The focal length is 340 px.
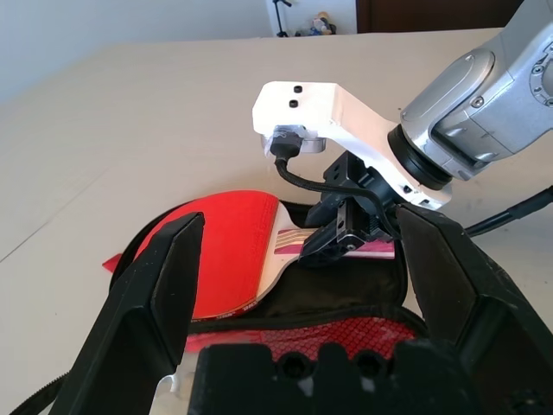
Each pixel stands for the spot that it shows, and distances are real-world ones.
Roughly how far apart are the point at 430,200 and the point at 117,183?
0.398 metres

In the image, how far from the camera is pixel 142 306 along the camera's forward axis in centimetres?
8.1

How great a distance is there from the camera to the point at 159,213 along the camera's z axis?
40.5 cm

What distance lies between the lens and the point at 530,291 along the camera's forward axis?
10.41 inches

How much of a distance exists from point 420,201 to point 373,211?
34 millimetres

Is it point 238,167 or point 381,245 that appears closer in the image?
point 381,245

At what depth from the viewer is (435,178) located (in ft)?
0.760

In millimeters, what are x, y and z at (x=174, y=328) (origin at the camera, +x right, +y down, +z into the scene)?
(-28, 32, 93)

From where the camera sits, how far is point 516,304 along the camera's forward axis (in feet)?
0.245

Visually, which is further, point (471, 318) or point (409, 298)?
point (409, 298)

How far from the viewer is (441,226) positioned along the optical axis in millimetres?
100

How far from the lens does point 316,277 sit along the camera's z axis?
305mm

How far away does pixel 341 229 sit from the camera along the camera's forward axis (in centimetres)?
25.7

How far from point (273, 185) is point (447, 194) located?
0.211m

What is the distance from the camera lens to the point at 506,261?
287mm

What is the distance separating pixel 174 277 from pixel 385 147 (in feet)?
0.591

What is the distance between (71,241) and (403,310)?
14.30 inches

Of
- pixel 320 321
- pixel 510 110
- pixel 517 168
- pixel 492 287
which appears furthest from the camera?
pixel 517 168

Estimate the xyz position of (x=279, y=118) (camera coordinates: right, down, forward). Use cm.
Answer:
(0.2, -5.9, 22.0)

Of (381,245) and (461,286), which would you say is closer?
(461,286)

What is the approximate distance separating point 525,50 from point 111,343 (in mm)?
222

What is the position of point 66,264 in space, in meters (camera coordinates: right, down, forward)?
(-0.227, 0.060, 0.367)

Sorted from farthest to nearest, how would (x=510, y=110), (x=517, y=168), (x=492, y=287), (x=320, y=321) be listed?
(x=517, y=168)
(x=320, y=321)
(x=510, y=110)
(x=492, y=287)
